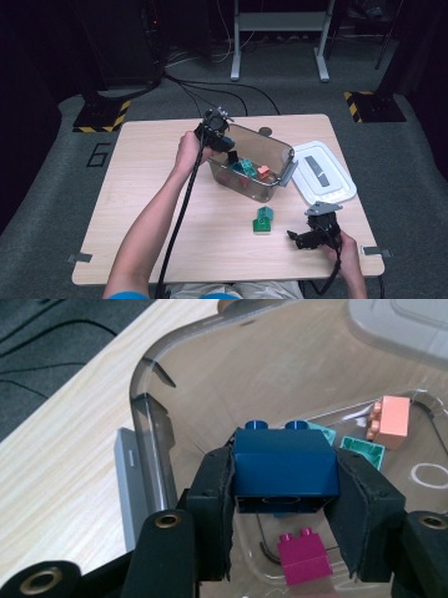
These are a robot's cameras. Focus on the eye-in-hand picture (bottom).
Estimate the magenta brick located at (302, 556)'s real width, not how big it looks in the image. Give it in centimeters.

Around 3.1 cm

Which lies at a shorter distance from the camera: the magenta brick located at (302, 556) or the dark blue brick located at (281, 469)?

The dark blue brick

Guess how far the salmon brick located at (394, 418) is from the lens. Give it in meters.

Around 0.230 m

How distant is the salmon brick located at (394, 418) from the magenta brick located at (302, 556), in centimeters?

Around 12.3 cm

